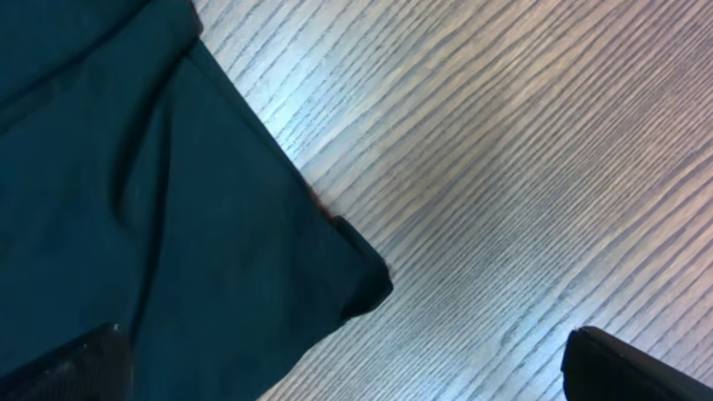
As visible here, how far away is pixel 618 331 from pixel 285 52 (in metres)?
0.269

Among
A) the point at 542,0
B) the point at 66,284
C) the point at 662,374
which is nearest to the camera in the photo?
the point at 662,374

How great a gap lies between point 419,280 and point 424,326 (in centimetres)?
3.0

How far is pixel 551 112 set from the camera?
27.8 cm

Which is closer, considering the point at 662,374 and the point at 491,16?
the point at 662,374

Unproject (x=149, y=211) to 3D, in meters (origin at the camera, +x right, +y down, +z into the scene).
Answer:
(-0.130, 0.007, 0.286)

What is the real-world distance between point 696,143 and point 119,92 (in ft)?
1.154

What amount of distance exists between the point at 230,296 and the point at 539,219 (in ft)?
0.650

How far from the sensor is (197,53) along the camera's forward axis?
0.274m

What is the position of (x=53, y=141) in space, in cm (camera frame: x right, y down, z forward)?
(-18.8, -3.6, 28.0)

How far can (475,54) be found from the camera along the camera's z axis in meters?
0.274

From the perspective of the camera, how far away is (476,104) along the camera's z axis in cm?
27.7

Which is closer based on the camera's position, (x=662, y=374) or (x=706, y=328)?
(x=662, y=374)

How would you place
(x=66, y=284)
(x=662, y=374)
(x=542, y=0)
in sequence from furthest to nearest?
(x=66, y=284) > (x=542, y=0) > (x=662, y=374)

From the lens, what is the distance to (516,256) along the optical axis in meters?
0.289

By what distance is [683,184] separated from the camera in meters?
0.283

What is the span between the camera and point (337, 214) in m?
0.286

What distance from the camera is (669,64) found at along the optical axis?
0.897 ft

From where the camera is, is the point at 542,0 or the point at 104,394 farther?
the point at 542,0

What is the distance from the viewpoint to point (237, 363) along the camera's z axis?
0.978 feet

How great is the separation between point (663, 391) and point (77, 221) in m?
0.310

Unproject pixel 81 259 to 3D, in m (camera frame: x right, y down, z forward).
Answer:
(-0.174, 0.037, 0.290)

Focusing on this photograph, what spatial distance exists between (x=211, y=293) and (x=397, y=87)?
0.565 feet
